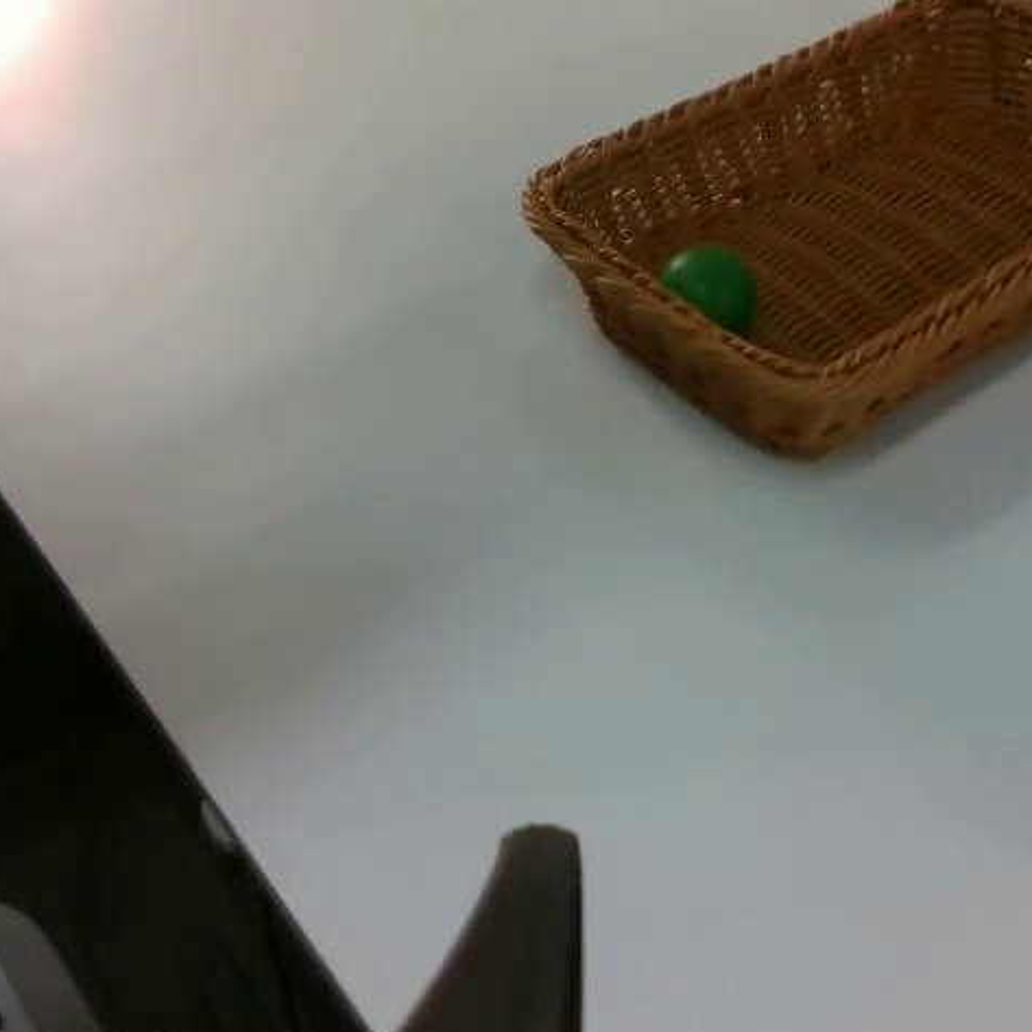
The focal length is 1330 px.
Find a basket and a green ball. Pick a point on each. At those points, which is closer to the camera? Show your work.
Basket: pixel (932, 175), depth: about 64.8 cm
Green ball: pixel (705, 273), depth: about 54.8 cm
Comparison: 54.8 < 64.8
Closer: green ball
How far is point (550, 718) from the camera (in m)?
0.464
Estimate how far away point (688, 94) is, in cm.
72.8
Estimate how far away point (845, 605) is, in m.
0.492
